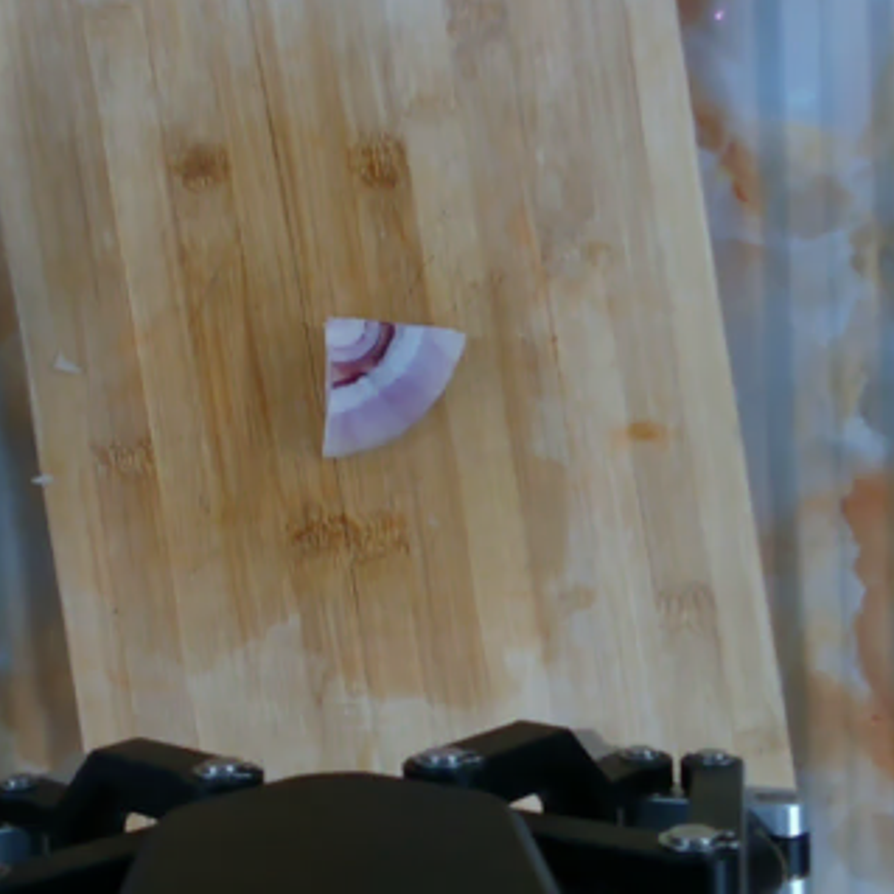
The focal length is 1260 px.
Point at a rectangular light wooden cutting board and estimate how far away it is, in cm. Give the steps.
Position in the image: (362, 127)
Opposite edges: (39, 437), (720, 332)
Span in the image = √((720 - 39)² + (437 - 332)²) = 689 px
True span ≈ 23.5 cm
Distance = focal length · true span / span in the image = 1260 · 23.5 / 689 = 43.0 cm
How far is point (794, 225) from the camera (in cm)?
45.0
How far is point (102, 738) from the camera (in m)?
0.430
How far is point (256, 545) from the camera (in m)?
0.430
